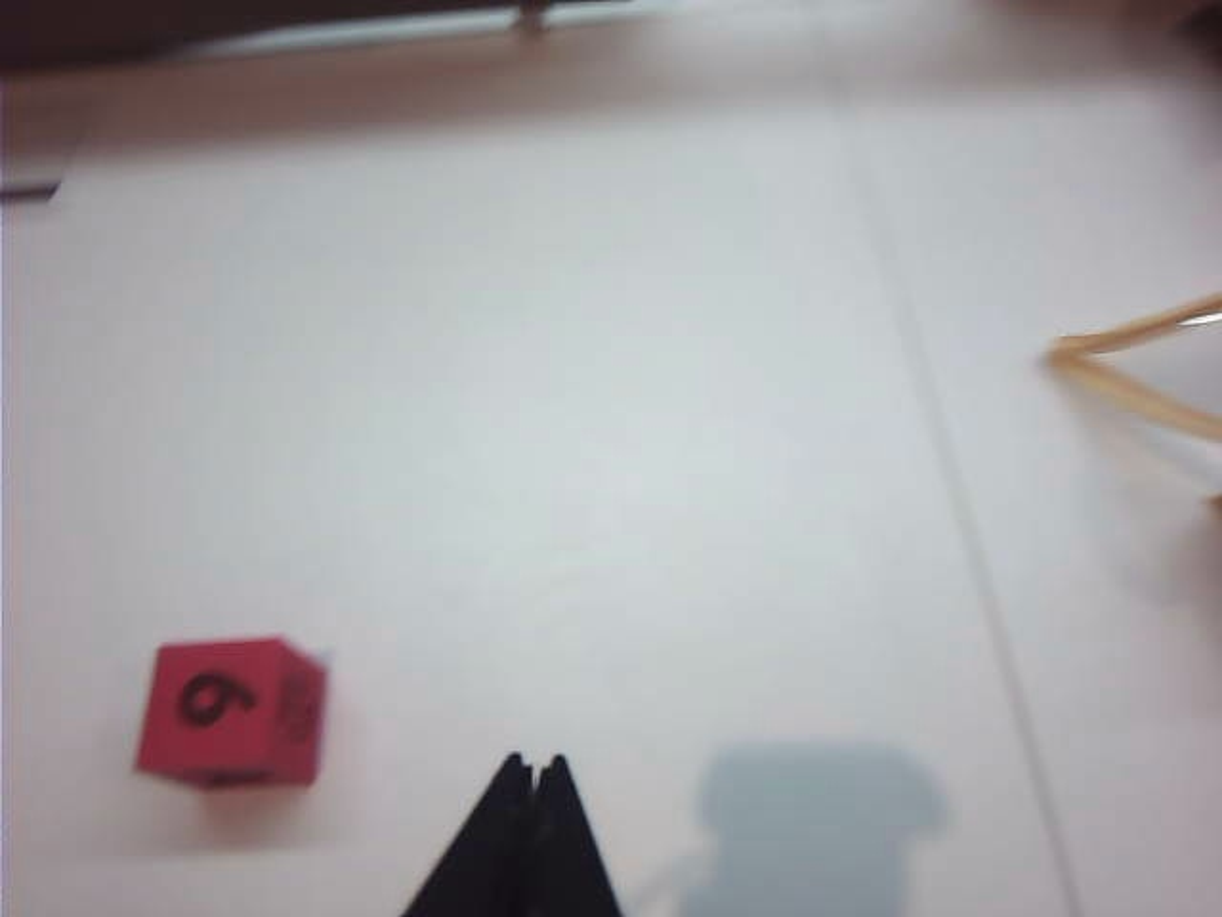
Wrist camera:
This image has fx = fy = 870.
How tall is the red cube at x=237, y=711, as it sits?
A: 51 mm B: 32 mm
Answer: A
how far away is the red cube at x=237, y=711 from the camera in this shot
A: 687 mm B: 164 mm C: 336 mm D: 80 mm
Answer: C
